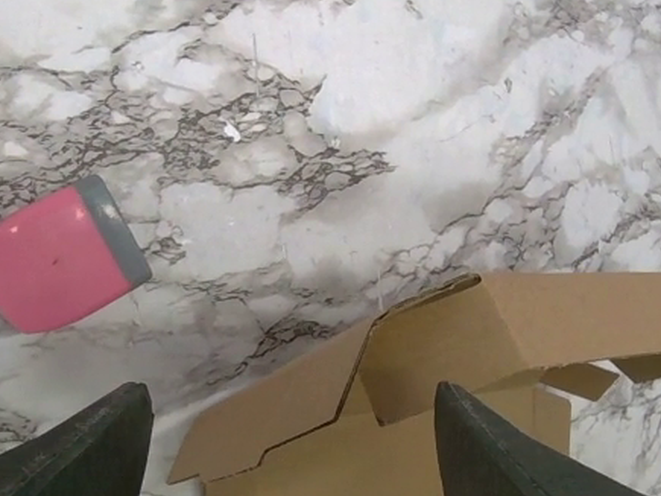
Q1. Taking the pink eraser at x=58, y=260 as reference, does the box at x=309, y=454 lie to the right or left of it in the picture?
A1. right

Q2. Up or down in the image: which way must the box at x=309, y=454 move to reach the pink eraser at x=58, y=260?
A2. up

